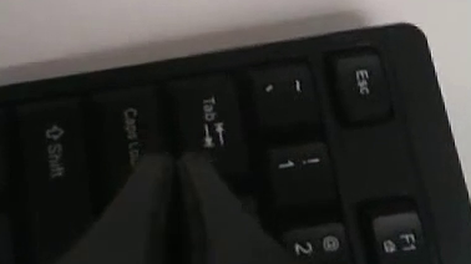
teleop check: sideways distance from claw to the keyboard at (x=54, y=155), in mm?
28 to the left
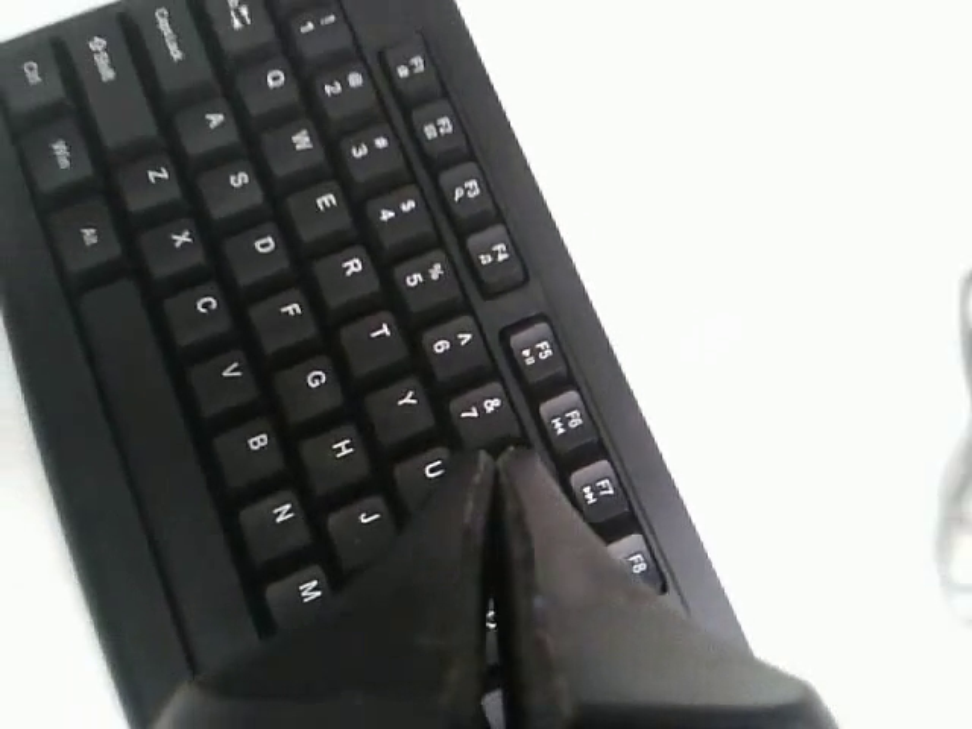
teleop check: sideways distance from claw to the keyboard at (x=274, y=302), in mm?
54 to the left
